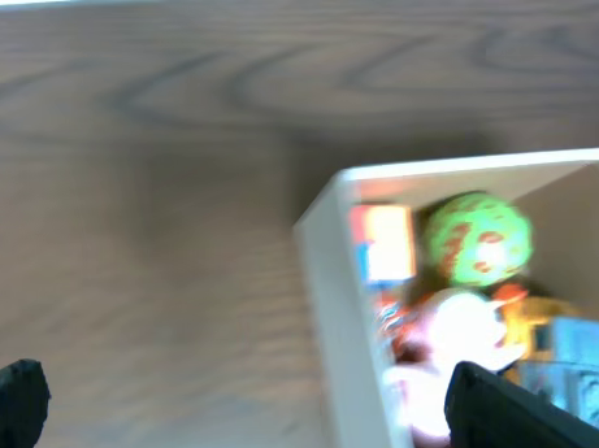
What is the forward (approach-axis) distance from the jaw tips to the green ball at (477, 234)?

~17.8 centimeters

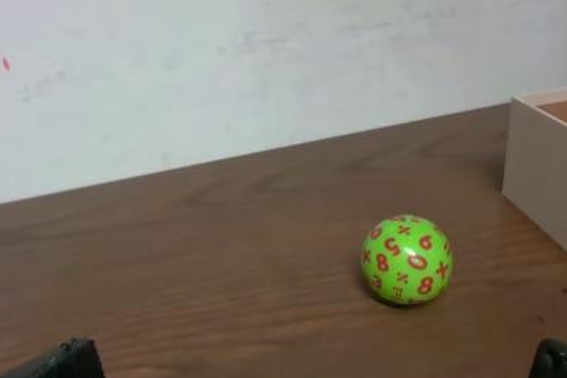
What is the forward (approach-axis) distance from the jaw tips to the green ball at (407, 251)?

~19.2 centimeters

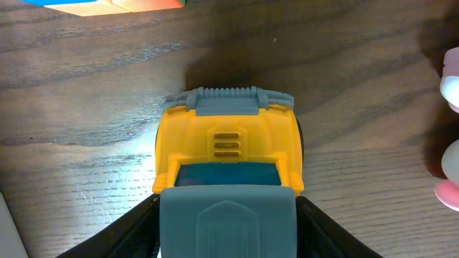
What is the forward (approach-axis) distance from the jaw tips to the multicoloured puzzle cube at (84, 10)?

~4.5 centimeters

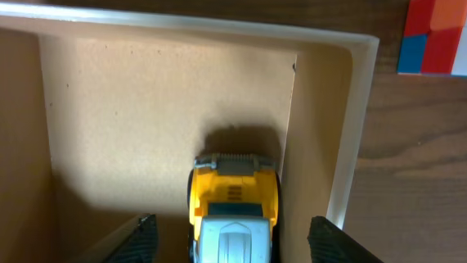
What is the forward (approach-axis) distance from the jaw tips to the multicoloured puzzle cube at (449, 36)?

~8.1 centimeters

